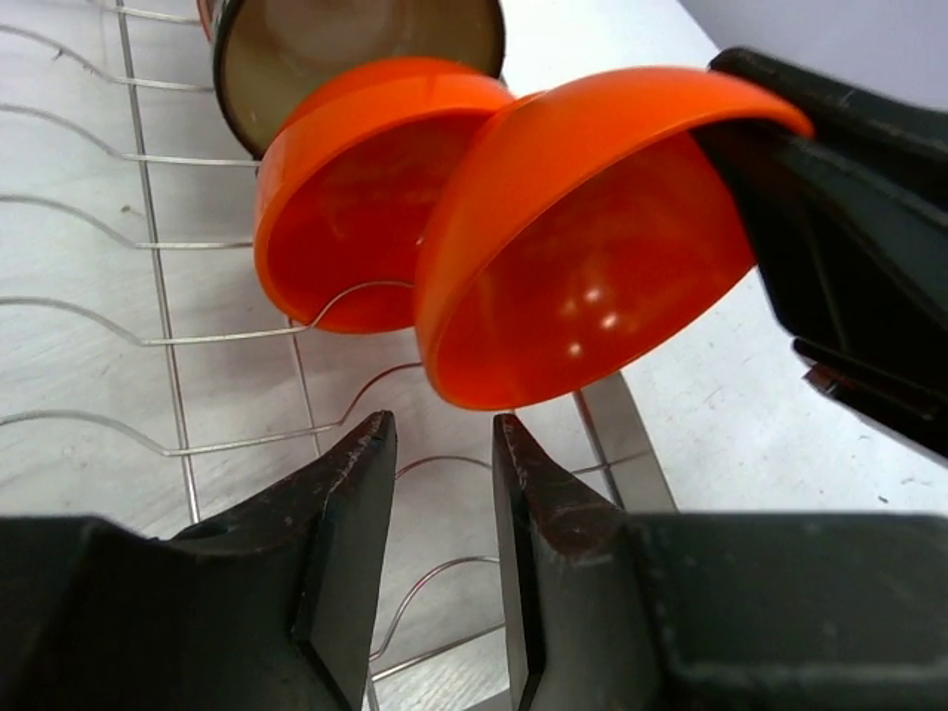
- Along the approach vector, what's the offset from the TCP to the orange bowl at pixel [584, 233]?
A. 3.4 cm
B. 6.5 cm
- B. 6.5 cm
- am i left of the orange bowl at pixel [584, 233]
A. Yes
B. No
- A. Yes
